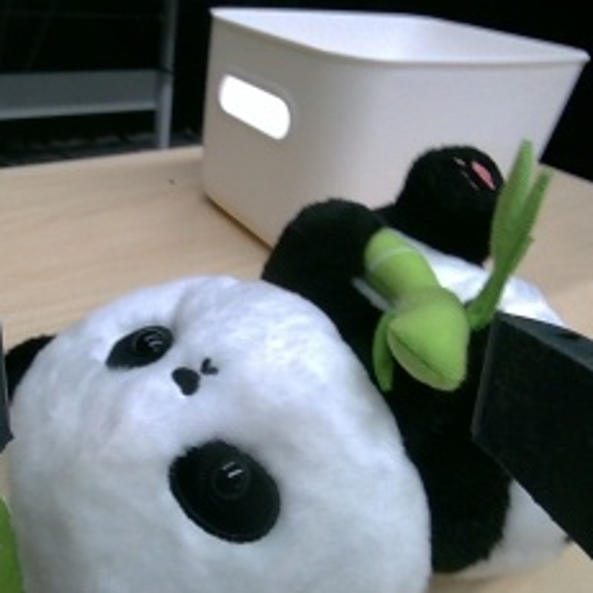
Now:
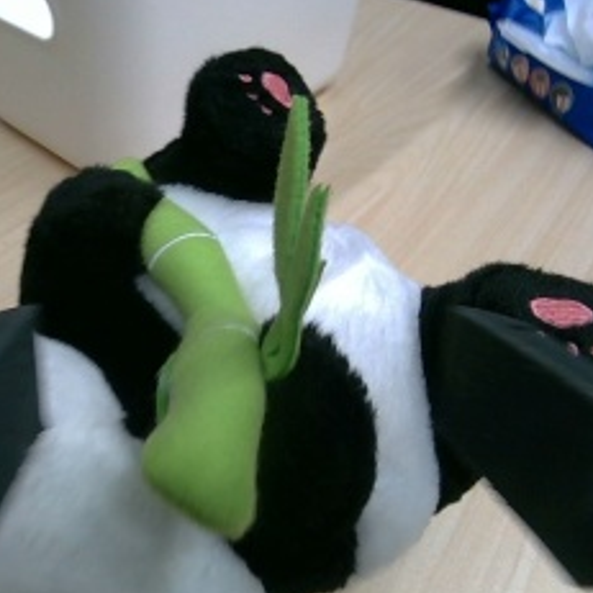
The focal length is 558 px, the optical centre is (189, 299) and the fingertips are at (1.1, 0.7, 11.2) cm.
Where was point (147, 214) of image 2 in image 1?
[373, 233]
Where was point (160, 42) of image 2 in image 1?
[374, 151]
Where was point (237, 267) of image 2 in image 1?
[439, 278]
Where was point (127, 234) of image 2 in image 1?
[358, 241]
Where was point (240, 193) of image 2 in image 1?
[439, 245]
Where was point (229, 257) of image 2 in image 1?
[433, 270]
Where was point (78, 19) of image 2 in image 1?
[313, 125]
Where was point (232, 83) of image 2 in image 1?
[449, 162]
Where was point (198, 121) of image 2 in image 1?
[418, 185]
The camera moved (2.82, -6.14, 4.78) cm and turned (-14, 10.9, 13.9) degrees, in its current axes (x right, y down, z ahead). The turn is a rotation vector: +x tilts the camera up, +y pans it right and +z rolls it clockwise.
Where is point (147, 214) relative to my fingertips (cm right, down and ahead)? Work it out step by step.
In image 1: (373, 233)
Lens distortion: small
Without the rotation = (373, 233) rotated by (14, -10.9, -13.9) degrees = (232, 63)
Shift in y = 63 - 214 = -151 px
Pixels from centre = 63 - 299 = -236 px
Depth = (focal length * move down - pixels from centre * move ahead) / shift = (558 * (-6.14) - (-236) * 4.78) / (-151) = (-3426.12 - (-1128.08)) / (-151) = -2298.04 / (-151) = 15.2 cm
Right of the camera = (x - centre x) * depth / focal length = (147 - 189) * 15.2 / 558 = -1.1 cm
Down from the camera = (y - centre y) * depth / focal length = (214 - 299) * 15.2 / 558 = -2.3 cm
From the fingertips = (right, down, depth) - fingertips = (-1.1, -2.3, 15.2) - (1.1, 0.7, 11.2) = (-2.2, -3.0, 4.0) cm
Between the fingers? no
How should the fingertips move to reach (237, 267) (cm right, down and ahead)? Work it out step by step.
In image 1: (439, 278)
Lens distortion: small
Without the rotation = (439, 278) rotated by (14, -10.9, -13.9) degrees = (302, 97)
Shift in y = 97 - 267 = -170 px
Pixels from centre = 97 - 299 = -202 px
Depth = (focal length * move down - pixels from centre * move ahead) / shift = (558 * (-6.14) - (-202) * 4.78) / (-170) = (-3426.12 - (-965.56)) / (-170) = -2460.56 / (-170) = 14.5 cm
Right of the camera = (x - centre x) * depth / focal length = (237 - 189) * 14.5 / 558 = 1.2 cm
Down from the camera = (y - centre y) * depth / focal length = (267 - 299) * 14.5 / 558 = -0.8 cm
From the fingertips = (right, down, depth) - fingertips = (1.2, -0.8, 14.5) - (1.1, 0.7, 11.2) = (0.1, -1.5, 3.3) cm
Between the fingers? no
